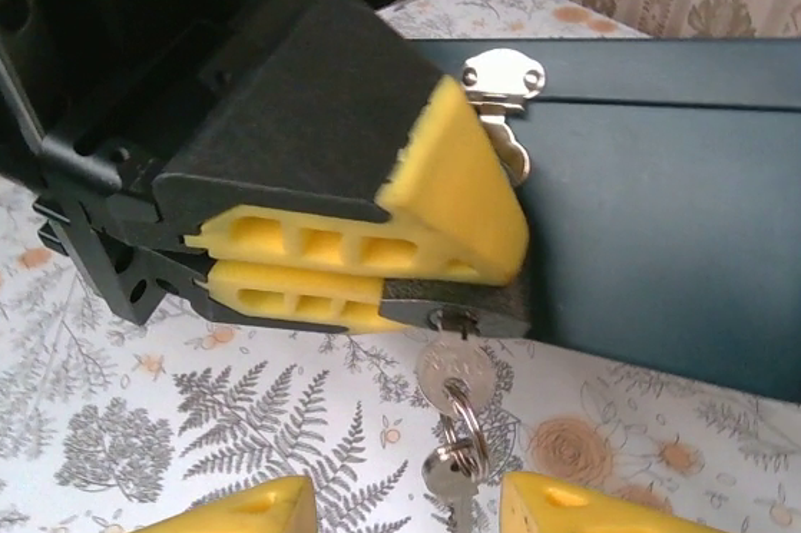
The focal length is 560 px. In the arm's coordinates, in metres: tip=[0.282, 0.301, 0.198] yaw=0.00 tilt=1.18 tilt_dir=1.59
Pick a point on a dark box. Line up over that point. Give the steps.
Dark box: at (684, 218)
Spot straight below the gripper: below the picture
Error right in the picture ~ 0.064 m
Error up in the picture ~ 0.059 m
Picture right, in the arm's axes = (cos(yaw), sin(yaw)) = (cos(0.00), sin(0.00)) = (1.000, 0.000)
Picture up, in the arm's axes = (-sin(yaw), cos(yaw)) = (0.000, 1.000)
Move = error right * picture right + error up * picture up = 0.064 * (1.000, 0.000) + 0.059 * (0.000, 1.000) = (0.064, 0.059) m
Target = tip + move = (0.282, 0.301) + (0.064, 0.059) = (0.346, 0.360) m
Distance to move = sqrt(0.064**2 + 0.059**2) = 0.087 m
Lined up before moving (within 0.02 m)? 0.087 >= 0.02, so no
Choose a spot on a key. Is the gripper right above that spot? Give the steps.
Key: at (447, 371)
Spot straight below the gripper: below the picture
Error right in the picture ~ 0.008 m
Error up in the picture ~ 0.027 m
Picture right, in the arm's axes = (cos(yaw), sin(yaw)) = (cos(0.00), sin(0.00)) = (1.000, 0.000)
Picture up, in the arm's axes = (-sin(yaw), cos(yaw)) = (0.000, 1.000)
Move = error right * picture right + error up * picture up = 0.008 * (1.000, 0.000) + 0.027 * (0.000, 1.000) = (0.008, 0.027) m
Target = tip + move = (0.282, 0.301) + (0.008, 0.027) = (0.290, 0.328) m
Distance to move = sqrt(0.008**2 + 0.027**2) = 0.028 m
Lined up (within 0.02 m)? 0.028 >= 0.02, so no
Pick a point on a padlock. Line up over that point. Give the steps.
Padlock: at (466, 314)
Spot straight below the gripper: below the picture
Error right in the picture ~ 0.013 m
Error up in the picture ~ 0.038 m
Picture right, in the arm's axes = (cos(yaw), sin(yaw)) = (cos(0.00), sin(0.00)) = (1.000, 0.000)
Picture up, in the arm's axes = (-sin(yaw), cos(yaw)) = (0.000, 1.000)
Move = error right * picture right + error up * picture up = 0.013 * (1.000, 0.000) + 0.038 * (0.000, 1.000) = (0.013, 0.038) m
Target = tip + move = (0.282, 0.301) + (0.013, 0.038) = (0.295, 0.339) m
Distance to move = sqrt(0.013**2 + 0.038**2) = 0.040 m
Lined up before moving (within 0.02 m)? 0.040 >= 0.02, so no
